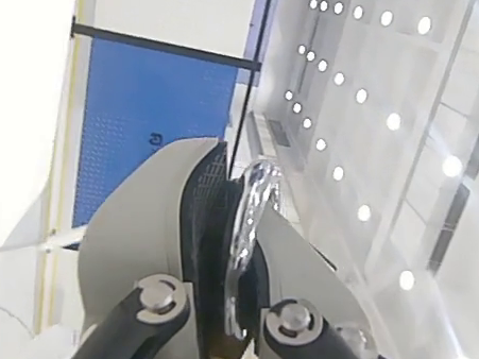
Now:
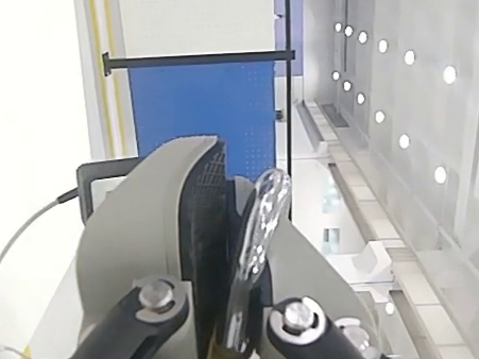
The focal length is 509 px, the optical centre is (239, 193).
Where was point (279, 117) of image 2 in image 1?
[230, 123]
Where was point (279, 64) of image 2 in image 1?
[243, 72]
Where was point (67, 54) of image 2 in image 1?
[62, 18]
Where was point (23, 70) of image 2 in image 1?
[22, 25]
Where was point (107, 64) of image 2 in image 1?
[74, 28]
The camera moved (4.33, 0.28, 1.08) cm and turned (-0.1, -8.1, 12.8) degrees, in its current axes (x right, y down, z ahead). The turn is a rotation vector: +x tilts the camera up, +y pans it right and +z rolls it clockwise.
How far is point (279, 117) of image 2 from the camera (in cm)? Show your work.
In image 1: (230, 123)
Lens distortion: small
Without the rotation = (230, 123) rotated by (0.1, 8.1, -12.8) degrees = (286, 117)
Shift in x = 286 - 279 = 7 px, too small to triangulate
Depth ~ 305.4 cm
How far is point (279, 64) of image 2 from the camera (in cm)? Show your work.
In image 1: (243, 72)
Lens distortion: small
Without the rotation = (243, 72) rotated by (0.1, 8.1, -12.8) degrees = (288, 64)
Shift in x = 288 - 279 = 9 px, too small to triangulate
Depth ~ 294.8 cm
